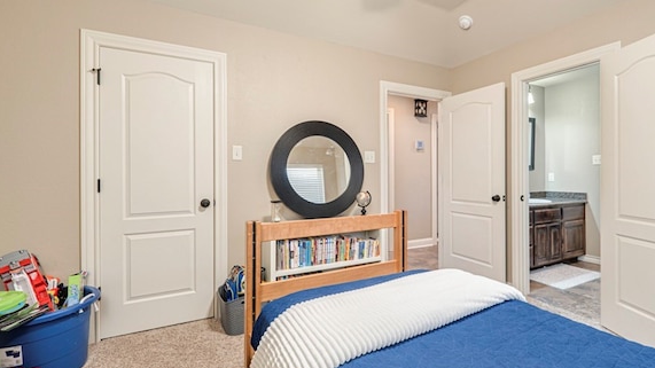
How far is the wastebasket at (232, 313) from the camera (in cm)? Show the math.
Opposite edges: (223, 285), (225, 334)
Actual size ≈ 35.3 cm
Size in the image = √((225 − 223)² + (334 − 285)²) = 49 px
Focal length ≈ 330 px
Distance = focal length × actual size / size in the image = 330 × 35.3 / 49 = 237.7 cm
